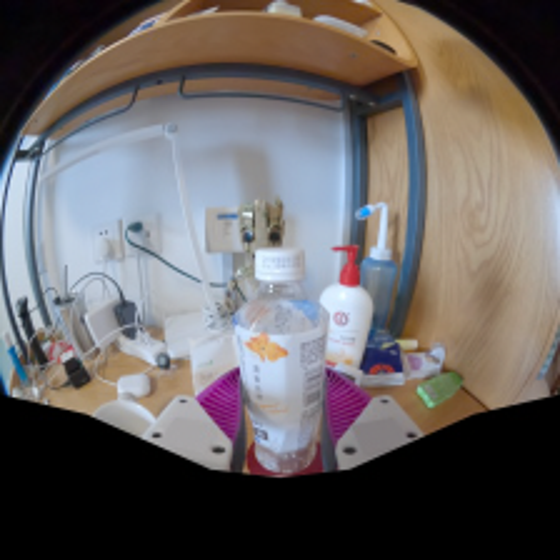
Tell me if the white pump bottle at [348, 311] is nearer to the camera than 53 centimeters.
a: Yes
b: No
a
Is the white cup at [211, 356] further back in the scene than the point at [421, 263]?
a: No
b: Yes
a
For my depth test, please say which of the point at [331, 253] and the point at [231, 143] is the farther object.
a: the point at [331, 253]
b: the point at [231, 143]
a
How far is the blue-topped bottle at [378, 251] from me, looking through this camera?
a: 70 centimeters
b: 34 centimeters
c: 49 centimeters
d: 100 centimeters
b
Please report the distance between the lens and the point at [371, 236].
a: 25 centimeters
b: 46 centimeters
b
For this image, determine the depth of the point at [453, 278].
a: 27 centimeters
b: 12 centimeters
a
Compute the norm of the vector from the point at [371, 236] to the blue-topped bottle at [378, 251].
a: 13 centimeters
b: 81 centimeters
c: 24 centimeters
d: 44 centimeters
a
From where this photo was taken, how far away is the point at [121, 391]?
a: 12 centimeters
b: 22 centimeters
b
